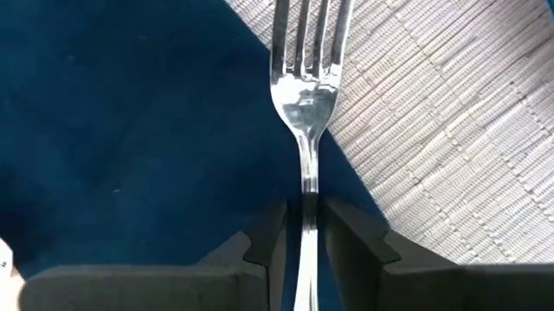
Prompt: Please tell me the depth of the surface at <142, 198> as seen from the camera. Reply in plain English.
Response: The camera is separated from the surface at <142, 198> by 0.108 m.

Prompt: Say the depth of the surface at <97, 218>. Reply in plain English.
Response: The depth at the surface at <97, 218> is 0.109 m.

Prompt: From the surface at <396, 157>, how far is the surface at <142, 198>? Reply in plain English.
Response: Straight-line distance, the surface at <396, 157> to the surface at <142, 198>: 0.104 m.

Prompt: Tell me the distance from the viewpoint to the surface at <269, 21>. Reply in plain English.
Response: The z-distance from the camera to the surface at <269, 21> is 0.107 m.

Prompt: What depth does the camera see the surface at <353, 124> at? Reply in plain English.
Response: Looking through the camera, the surface at <353, 124> is about 0.115 m away.

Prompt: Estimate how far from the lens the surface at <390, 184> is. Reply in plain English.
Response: The depth at the surface at <390, 184> is 0.119 m.

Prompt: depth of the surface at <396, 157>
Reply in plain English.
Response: The range from the camera to the surface at <396, 157> is 0.117 m.

